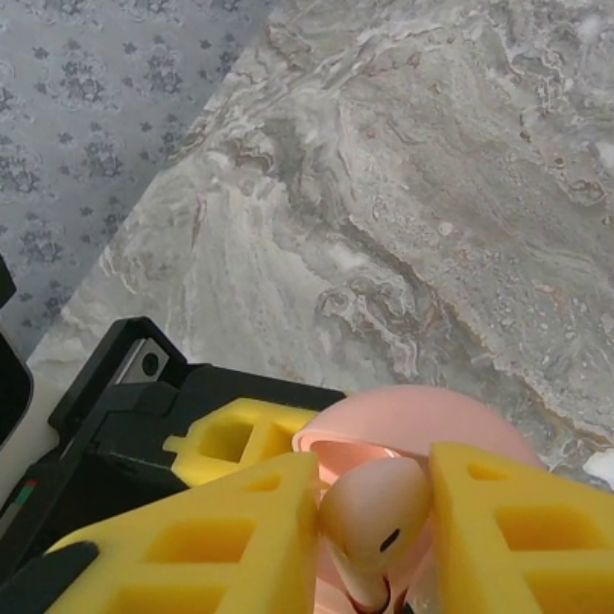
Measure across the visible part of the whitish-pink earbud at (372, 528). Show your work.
Physical size ≈ 1.5 cm
Opposite edges: (319, 505), (409, 545)
Size in pixels = √((409 - 319)² + (545 - 505)²) = 98 px
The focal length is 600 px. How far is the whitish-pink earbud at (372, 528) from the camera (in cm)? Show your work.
Distance = focal length · physical size / size in pixels = 600 · 1.5 / 98 = 9.2 cm
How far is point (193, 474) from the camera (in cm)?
12.3
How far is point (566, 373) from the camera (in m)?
0.325
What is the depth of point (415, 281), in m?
0.403
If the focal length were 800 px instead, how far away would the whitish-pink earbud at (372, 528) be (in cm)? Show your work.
Distance = focal length · physical size / size in pixels = 800 · 1.5 / 98 = 12.2 cm
